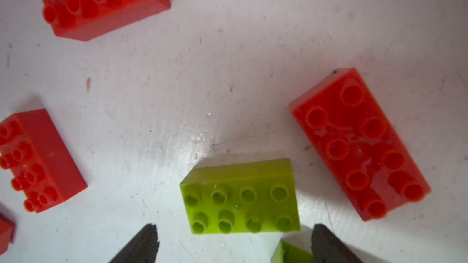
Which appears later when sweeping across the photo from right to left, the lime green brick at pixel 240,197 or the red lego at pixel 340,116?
the lime green brick
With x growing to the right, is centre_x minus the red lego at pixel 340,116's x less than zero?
yes
